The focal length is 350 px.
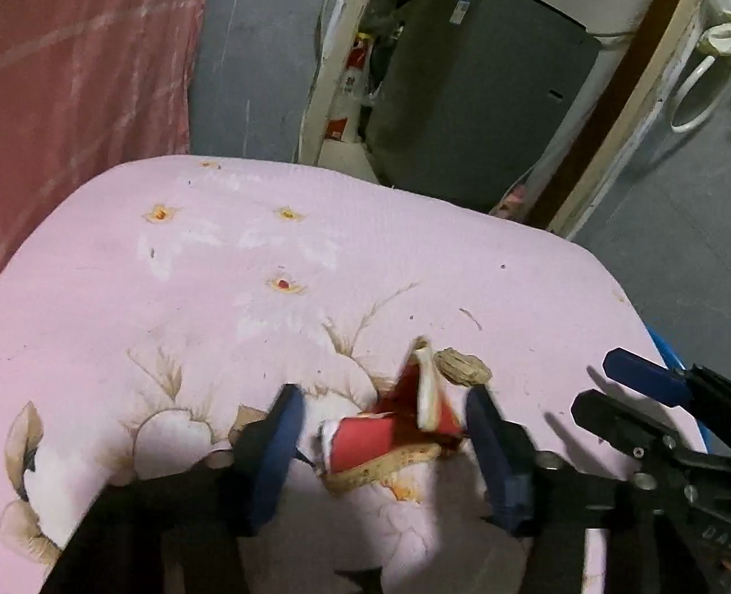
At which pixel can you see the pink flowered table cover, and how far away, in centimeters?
[208,283], 13.4 centimeters

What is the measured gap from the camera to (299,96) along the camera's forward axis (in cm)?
51.1

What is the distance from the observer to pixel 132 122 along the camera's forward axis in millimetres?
257

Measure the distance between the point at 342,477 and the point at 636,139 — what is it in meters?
0.97

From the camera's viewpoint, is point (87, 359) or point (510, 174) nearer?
point (87, 359)

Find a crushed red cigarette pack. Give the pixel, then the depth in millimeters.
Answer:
(379,440), 104 millimeters

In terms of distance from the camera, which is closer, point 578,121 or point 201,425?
point 201,425

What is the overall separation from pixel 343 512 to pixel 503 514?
0.163ft

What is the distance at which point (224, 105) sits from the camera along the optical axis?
488 mm

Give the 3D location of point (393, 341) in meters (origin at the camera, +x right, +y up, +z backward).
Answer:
(0.013, -0.020, -0.153)

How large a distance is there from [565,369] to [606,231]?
0.90m

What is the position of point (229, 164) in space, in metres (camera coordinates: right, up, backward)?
(-0.086, 0.083, -0.196)

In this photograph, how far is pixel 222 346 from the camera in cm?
11.9

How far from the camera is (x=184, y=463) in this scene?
0.09 metres

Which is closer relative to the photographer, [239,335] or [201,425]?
[201,425]

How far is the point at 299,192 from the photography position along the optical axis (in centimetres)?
19.8

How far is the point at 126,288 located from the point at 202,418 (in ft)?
0.21

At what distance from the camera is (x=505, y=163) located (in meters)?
1.08

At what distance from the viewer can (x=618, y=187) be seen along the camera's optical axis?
71.9 centimetres
